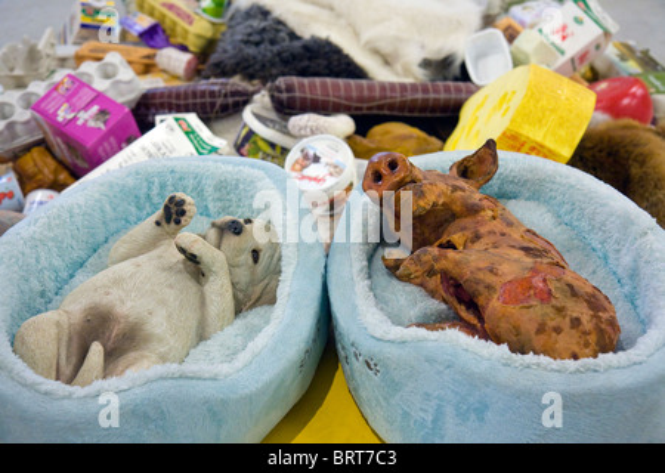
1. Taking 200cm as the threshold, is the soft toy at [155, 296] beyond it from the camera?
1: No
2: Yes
1
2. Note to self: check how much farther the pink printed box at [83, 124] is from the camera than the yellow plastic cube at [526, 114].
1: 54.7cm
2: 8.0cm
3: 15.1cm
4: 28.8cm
3
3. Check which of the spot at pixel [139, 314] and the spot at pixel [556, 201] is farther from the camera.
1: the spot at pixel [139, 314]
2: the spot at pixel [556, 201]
2
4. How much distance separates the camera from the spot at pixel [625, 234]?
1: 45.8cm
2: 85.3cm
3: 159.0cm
2
